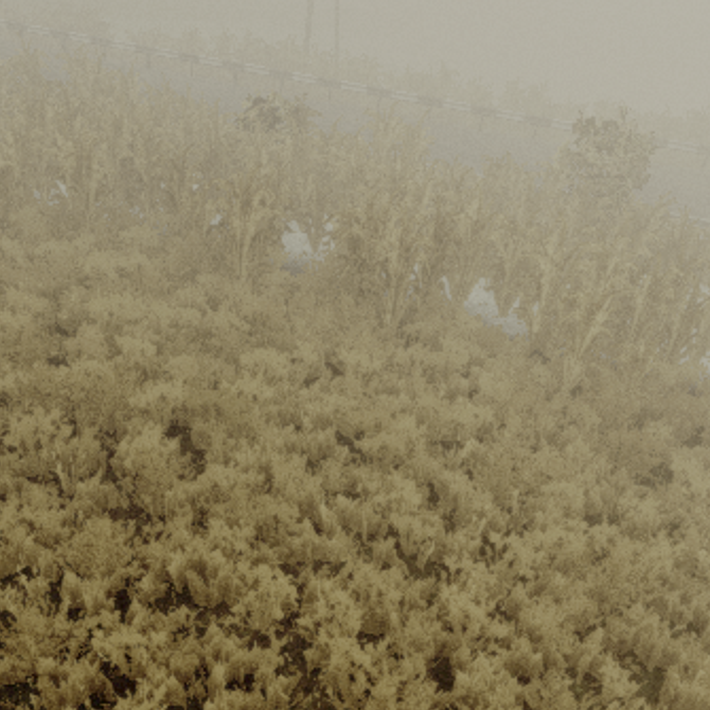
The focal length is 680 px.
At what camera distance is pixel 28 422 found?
704 cm

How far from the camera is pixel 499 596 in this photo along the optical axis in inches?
215

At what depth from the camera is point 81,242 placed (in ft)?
35.8

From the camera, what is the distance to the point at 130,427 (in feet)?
23.0

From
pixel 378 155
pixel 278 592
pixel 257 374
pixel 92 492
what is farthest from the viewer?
pixel 378 155

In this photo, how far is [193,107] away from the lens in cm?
1747

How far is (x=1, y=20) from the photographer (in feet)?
98.2

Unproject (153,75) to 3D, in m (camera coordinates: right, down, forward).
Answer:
(-7.77, -10.56, 26.98)

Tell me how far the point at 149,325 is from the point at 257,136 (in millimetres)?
7445

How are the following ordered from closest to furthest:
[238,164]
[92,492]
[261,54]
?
1. [92,492]
2. [238,164]
3. [261,54]

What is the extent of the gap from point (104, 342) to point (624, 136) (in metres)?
12.1

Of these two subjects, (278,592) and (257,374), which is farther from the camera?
(257,374)

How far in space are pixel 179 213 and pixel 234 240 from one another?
5.66 feet

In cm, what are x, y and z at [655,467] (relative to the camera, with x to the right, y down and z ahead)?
(370, 142, 840)

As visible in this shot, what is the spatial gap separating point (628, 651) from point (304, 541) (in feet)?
9.80

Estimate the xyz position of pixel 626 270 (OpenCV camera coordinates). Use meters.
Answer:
(4.00, -1.20, 10.37)

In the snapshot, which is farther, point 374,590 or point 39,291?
point 39,291

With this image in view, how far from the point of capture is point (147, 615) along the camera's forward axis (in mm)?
5001

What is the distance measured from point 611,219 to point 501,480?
406 inches

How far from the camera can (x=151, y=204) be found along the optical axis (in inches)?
530

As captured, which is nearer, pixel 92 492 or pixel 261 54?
pixel 92 492

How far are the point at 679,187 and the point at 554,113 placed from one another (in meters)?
10.2
